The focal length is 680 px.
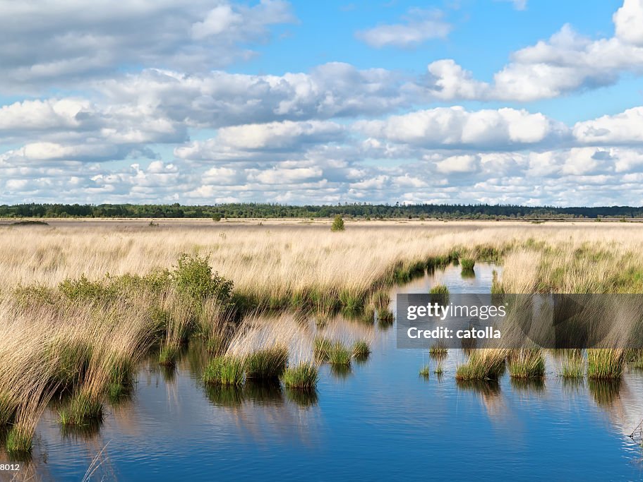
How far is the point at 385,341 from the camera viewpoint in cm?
1358

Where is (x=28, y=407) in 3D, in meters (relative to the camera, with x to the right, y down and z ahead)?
(-3.51, 2.00, 8.14)

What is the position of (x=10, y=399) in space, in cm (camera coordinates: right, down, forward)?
(-381, 193, 832)

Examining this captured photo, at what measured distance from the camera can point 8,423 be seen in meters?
8.19

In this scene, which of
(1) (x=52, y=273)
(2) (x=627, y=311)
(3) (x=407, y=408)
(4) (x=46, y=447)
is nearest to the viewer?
(4) (x=46, y=447)

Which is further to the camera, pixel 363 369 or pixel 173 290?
pixel 173 290

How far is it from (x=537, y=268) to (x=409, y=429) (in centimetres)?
1618

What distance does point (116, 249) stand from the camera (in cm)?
2973

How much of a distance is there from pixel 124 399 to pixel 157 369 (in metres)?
1.80

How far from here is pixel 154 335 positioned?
1331cm

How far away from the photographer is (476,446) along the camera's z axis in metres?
7.71

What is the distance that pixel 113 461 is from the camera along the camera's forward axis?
7.10m

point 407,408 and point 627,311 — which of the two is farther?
point 627,311

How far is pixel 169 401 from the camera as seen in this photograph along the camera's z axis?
935cm

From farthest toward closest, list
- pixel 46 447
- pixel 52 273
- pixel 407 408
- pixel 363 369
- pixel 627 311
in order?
pixel 52 273, pixel 627 311, pixel 363 369, pixel 407 408, pixel 46 447

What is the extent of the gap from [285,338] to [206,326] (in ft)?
10.2

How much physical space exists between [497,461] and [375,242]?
94.6ft

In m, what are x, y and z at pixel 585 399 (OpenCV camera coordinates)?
(3.72, 2.23, 9.53)

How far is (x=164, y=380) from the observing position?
10.5 m

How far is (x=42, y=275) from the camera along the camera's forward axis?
57.4 ft

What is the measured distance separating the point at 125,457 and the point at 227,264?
14300 mm

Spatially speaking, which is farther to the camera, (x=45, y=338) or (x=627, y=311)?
(x=627, y=311)

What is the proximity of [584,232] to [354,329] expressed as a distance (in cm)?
4404
